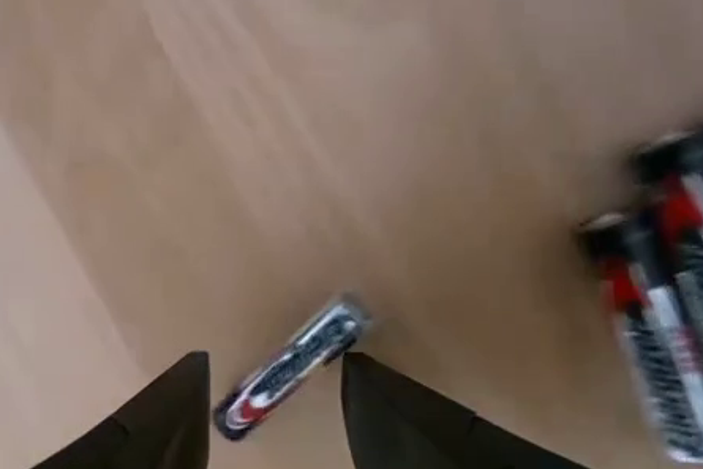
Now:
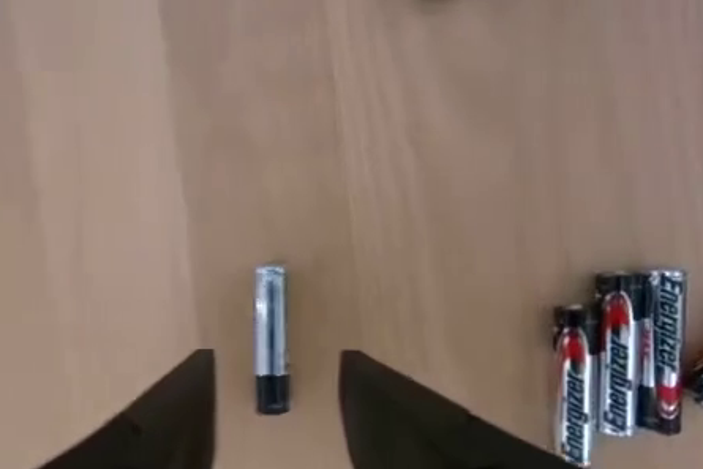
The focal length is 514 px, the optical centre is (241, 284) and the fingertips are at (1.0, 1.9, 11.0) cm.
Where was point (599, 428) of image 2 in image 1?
out of view
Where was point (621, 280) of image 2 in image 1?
[677, 150]
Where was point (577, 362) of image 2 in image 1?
[639, 308]
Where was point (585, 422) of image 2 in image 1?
[685, 391]
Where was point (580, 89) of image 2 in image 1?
out of view
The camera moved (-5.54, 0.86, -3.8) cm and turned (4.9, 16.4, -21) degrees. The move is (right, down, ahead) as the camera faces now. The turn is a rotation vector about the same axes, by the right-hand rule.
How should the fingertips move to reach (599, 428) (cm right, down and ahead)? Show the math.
Match in image 1: out of view, so can't triangulate
Estimated depth ≈ 13.6 cm
Right of the camera ≈ 9.6 cm
Down from the camera ≈ 3.9 cm
From the fingertips = (right, down, depth) − fingertips = (9.6, 3.9, 13.6) − (1.0, 1.9, 11.0) = (8.6, 2.0, 2.6) cm
Between the fingers? no
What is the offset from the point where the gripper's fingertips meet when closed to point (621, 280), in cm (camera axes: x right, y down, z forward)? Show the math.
Match in image 1: (677, 150)
Lens distortion: small
Without the rotation = (677, 150) rotated by (-4.9, -16.4, 21) degrees = (477, 326)
Shift in x = 477 − 621 = -144 px
Pixels from centre = 477 − 241 = 236 px
Depth = (focal length × move right − pixels from centre × move ahead) / shift = (514 × (-5.54) − 236 × (-3.8)) / (-144) = (-2847.56 − (-896.8)) / (-144) = -1950.76 / (-144) = 13.5 cm
Right of the camera = (x − centre x) × depth / focal length = (621 − 241) × 13.5 / 514 = 10.0 cm
Down from the camera = (y − centre y) × depth / focal length = (280 − 284) × 13.5 / 514 = -0.1 cm
From the fingertips = (right, down, depth) − fingertips = (10.0, -0.1, 13.5) − (1.0, 1.9, 11.0) = (9.0, -2.0, 2.5) cm
Between the fingers? no
